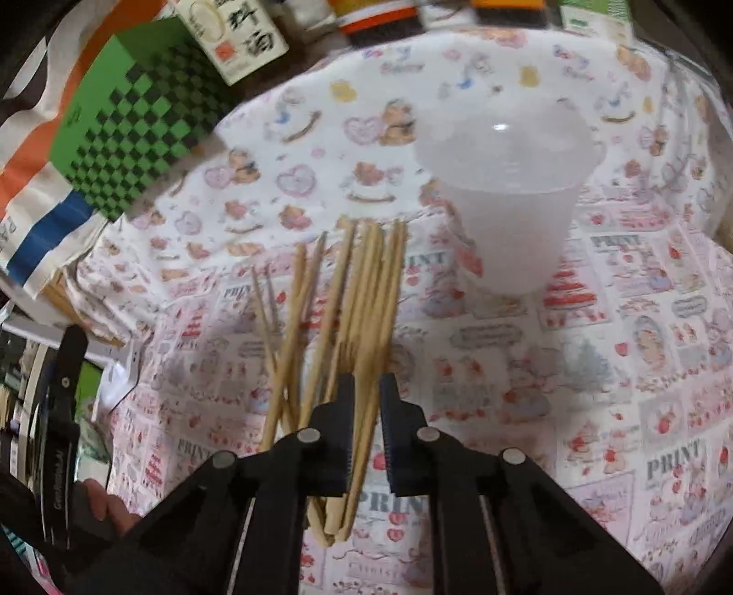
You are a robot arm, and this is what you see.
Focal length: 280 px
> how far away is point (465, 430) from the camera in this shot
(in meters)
Its depth is about 0.133 m.
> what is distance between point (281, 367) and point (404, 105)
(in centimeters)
Approximately 20.5 cm.
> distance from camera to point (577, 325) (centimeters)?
I'd estimate 13.5 cm.
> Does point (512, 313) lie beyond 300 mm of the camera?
No
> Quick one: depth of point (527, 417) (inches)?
Point (527, 417) sits about 4.8 in away.
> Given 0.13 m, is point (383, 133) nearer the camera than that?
No
